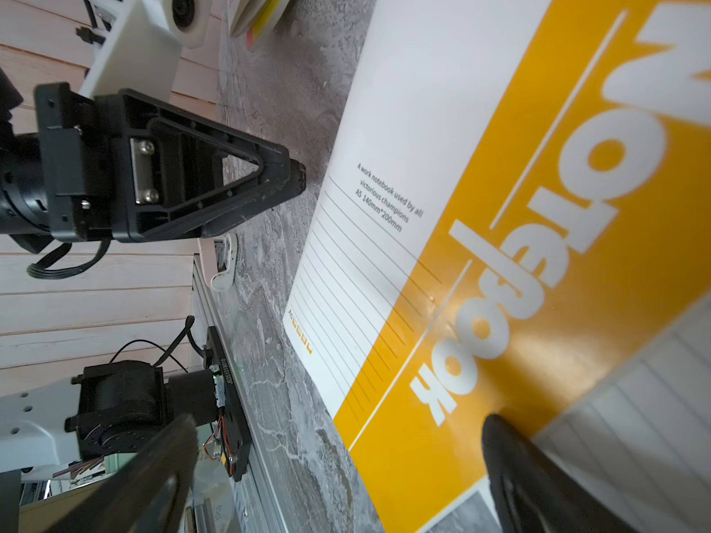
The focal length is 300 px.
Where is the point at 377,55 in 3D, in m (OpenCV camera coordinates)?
(0.010, -0.092, 0.139)

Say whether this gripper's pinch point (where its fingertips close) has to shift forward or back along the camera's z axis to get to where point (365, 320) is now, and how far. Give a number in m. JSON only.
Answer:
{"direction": "forward", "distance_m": 0.057}

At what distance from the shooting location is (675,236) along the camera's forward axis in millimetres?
67

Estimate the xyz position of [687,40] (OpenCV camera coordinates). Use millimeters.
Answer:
(69, -44, 65)

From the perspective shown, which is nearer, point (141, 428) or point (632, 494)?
point (632, 494)

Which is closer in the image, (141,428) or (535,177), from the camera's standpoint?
(535,177)

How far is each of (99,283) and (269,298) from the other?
472 mm

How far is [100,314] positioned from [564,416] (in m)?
0.72

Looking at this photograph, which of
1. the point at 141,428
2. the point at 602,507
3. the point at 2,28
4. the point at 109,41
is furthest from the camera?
the point at 2,28

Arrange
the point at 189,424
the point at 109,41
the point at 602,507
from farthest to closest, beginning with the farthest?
1. the point at 109,41
2. the point at 189,424
3. the point at 602,507

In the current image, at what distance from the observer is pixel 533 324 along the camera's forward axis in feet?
0.30

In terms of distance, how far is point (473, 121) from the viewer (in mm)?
102

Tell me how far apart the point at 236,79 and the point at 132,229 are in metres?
0.27

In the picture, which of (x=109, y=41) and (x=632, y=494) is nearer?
(x=632, y=494)

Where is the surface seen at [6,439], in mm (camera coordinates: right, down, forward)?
(-284, 131, 232)

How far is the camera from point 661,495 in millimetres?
71

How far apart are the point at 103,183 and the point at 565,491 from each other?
0.19 m

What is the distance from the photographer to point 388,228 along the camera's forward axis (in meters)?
0.14

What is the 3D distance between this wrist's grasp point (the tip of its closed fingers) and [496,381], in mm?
52

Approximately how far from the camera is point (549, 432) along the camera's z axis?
8.8 cm

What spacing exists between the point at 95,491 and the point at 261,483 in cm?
28.0

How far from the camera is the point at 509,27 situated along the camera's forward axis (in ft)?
0.30

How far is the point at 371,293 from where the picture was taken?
0.488ft

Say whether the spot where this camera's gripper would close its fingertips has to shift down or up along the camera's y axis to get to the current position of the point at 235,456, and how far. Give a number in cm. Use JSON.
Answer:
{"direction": "down", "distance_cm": 14.5}

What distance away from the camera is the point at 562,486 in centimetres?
6.8

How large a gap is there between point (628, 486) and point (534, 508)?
2.2cm

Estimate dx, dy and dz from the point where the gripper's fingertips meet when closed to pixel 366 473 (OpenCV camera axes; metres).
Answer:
(0.009, 0.051, 0.061)
